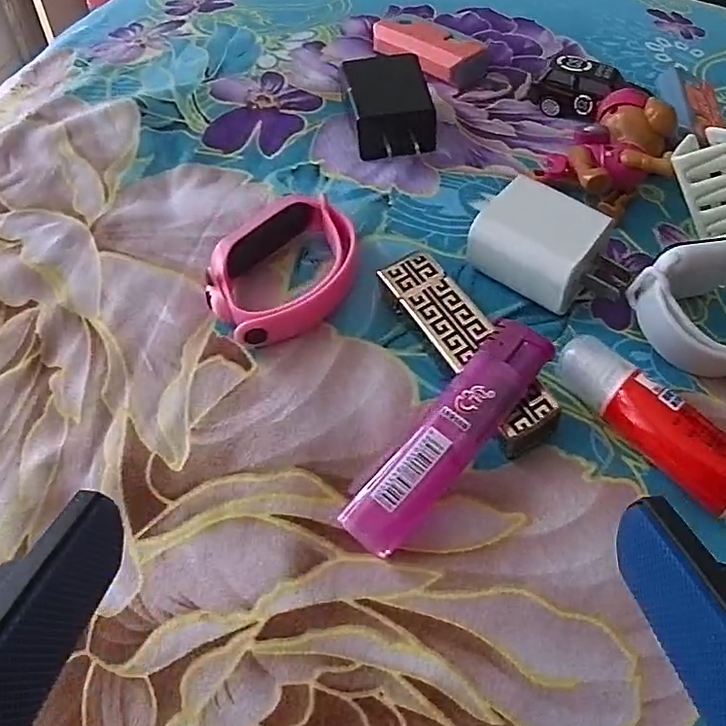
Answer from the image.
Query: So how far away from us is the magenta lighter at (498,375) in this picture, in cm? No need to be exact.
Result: The magenta lighter at (498,375) sits about 17 cm away.
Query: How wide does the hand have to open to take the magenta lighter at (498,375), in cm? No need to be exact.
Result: Somewhere near 2 cm.
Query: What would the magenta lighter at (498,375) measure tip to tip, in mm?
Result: 79 mm, roughly.
